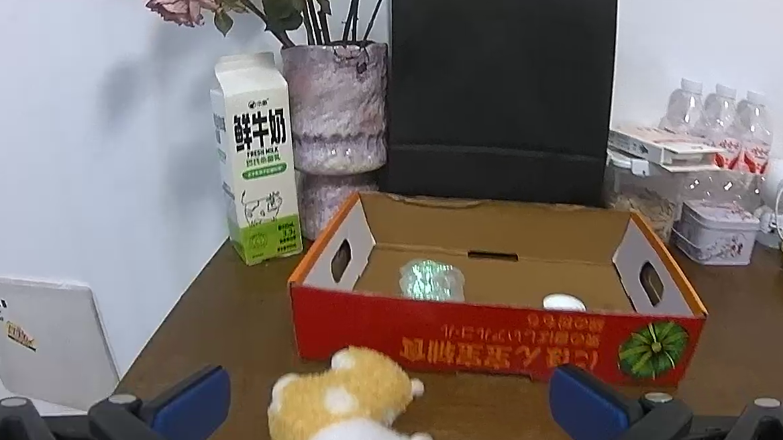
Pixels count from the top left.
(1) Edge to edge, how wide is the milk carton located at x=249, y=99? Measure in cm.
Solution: My estimate is 7.8 cm.
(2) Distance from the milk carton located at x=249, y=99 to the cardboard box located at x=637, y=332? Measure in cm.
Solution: The distance is about 42.4 cm.
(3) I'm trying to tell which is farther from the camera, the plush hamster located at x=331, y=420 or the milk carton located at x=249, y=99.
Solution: The milk carton, by depth.
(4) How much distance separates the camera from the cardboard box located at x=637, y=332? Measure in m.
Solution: Depth: 0.338 m.
